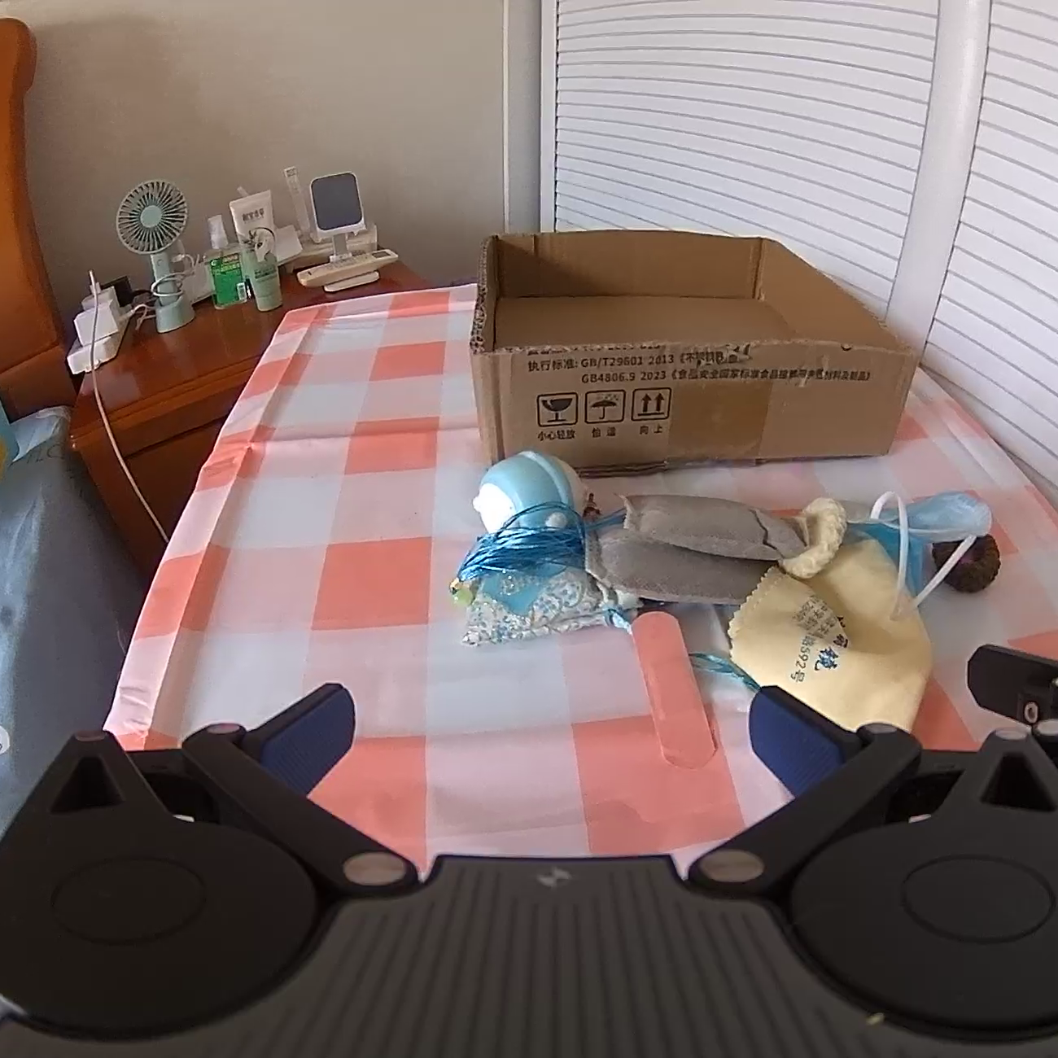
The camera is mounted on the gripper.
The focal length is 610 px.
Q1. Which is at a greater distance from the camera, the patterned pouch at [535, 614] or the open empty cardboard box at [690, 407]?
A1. The open empty cardboard box.

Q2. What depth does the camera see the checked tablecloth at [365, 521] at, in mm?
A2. About 312 millimeters.

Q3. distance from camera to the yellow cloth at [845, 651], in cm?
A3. About 21.0 centimeters.

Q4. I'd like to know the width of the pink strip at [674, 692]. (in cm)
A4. About 2.0 centimeters.

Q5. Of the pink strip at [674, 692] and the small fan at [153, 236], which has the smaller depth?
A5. The pink strip.

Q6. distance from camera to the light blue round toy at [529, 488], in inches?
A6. About 10.5 inches.

